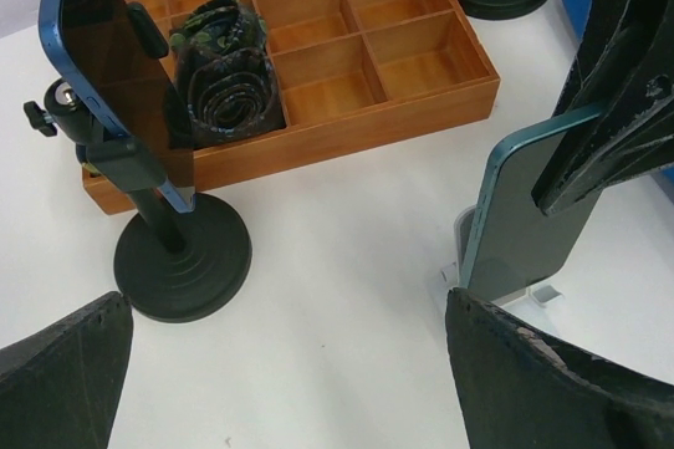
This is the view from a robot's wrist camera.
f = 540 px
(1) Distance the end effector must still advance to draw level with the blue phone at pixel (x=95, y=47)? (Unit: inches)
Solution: 4.4 inches.
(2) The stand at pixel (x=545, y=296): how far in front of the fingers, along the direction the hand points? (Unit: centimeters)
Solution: 12.7 centimeters.
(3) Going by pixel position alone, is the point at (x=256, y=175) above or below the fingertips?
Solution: Above.
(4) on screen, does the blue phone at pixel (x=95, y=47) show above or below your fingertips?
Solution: Above.
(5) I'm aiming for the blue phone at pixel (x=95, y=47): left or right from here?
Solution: Left.
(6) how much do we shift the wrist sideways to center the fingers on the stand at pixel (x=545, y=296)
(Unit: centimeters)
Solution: 18.1 centimeters right.
